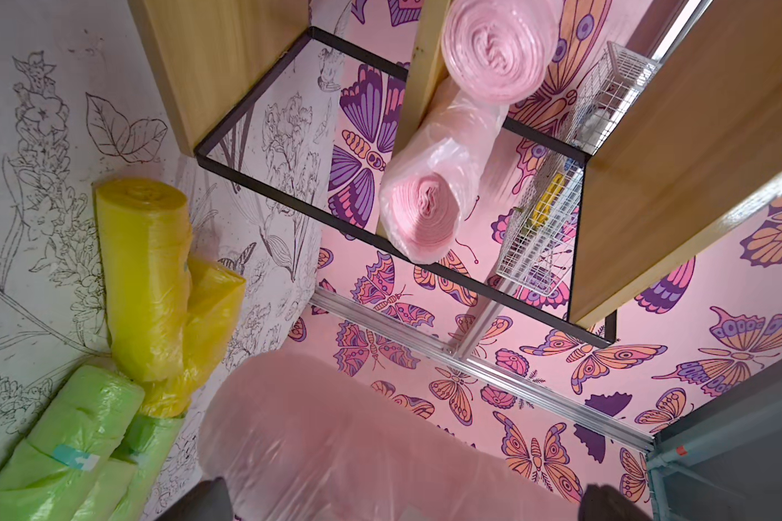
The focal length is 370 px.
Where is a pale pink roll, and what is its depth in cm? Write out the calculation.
Pixel: (501, 25)
Edges: (445, 24), (557, 38)
Apparent size = sqrt((557 - 445)^2 + (38 - 24)^2) = 113 px
Actual size: about 5.0 cm
Depth = focal length * actual size / apparent size = 370 * 5.0 / 113 = 16.4 cm
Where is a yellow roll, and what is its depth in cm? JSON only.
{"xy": [142, 210], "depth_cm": 23.1}
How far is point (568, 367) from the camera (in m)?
0.94
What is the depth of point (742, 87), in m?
0.20
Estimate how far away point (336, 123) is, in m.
0.66
